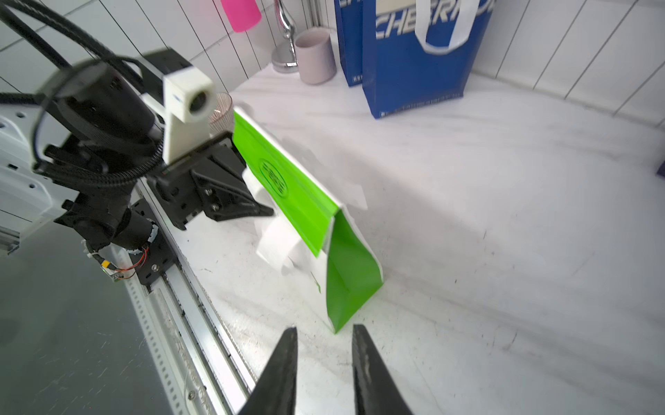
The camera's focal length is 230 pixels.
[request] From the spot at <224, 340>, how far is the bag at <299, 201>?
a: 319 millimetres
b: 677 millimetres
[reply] a
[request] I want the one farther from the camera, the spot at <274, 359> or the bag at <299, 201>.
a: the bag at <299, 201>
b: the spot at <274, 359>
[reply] a
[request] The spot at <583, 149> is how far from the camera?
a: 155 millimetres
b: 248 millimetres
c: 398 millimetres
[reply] c
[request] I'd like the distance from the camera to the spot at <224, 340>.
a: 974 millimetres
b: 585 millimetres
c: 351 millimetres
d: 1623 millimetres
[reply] c
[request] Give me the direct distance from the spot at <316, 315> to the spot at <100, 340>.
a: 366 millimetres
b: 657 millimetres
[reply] a
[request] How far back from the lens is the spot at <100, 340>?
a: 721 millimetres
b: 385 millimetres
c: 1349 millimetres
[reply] b
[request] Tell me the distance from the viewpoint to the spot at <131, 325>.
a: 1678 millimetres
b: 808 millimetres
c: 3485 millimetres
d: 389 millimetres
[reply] d
